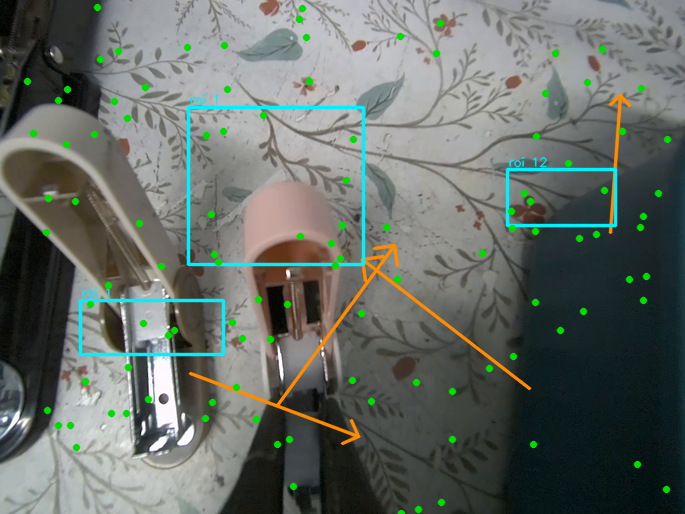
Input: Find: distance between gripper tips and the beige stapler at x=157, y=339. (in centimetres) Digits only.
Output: 5.5
